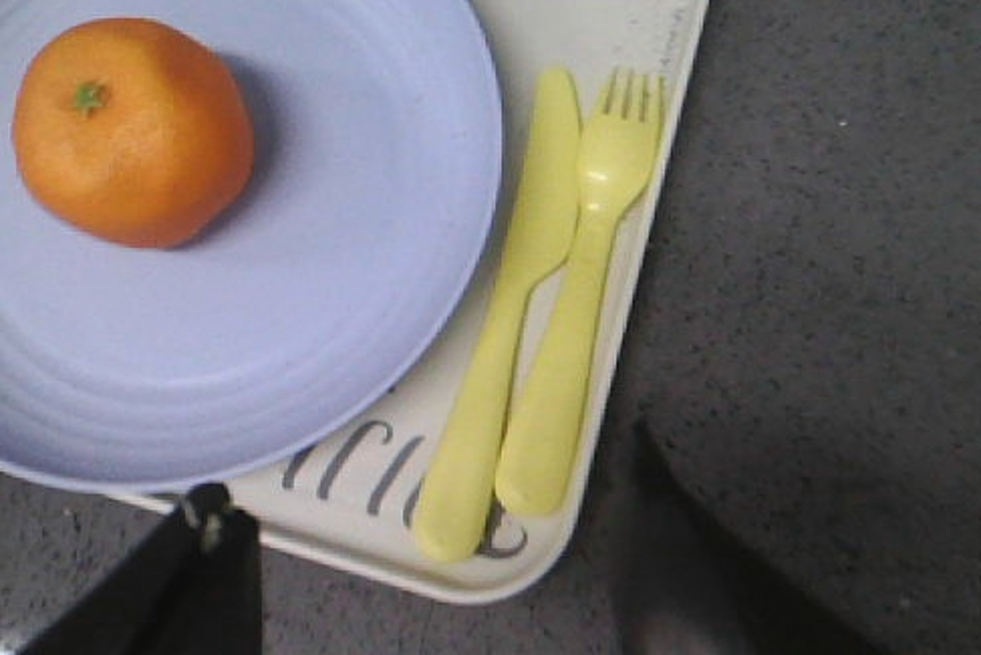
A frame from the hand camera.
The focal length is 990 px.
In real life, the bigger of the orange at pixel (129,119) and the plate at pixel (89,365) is the plate.
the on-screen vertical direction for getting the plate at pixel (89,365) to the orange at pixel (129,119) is up
